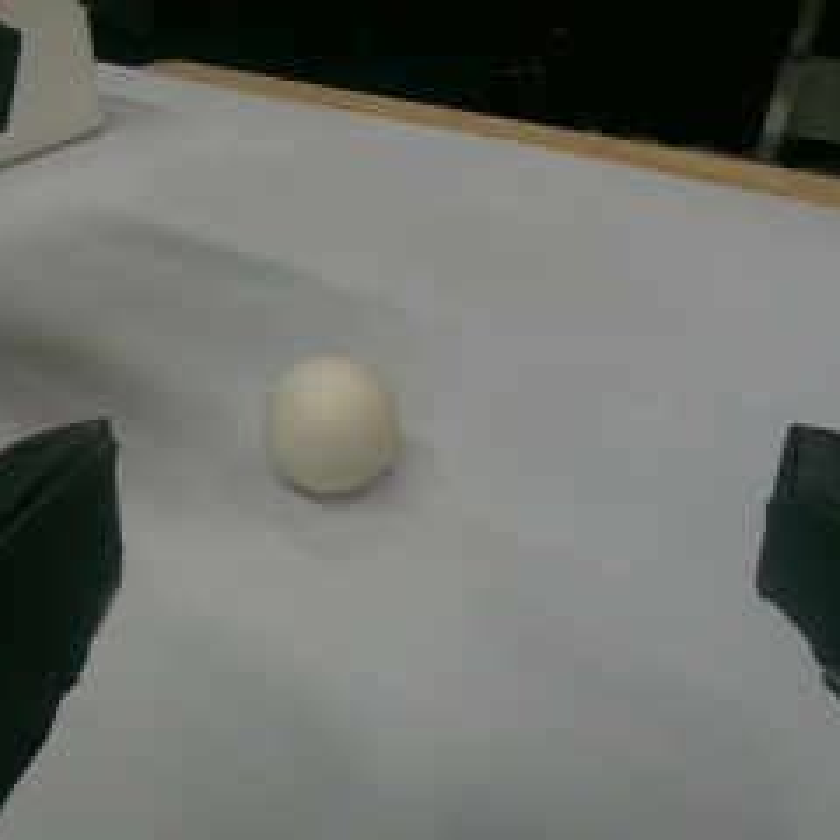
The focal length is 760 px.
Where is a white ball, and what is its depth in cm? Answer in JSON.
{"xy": [330, 407], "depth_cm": 20.4}
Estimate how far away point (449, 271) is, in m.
0.334
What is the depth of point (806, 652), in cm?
18.1
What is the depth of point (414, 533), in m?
0.216
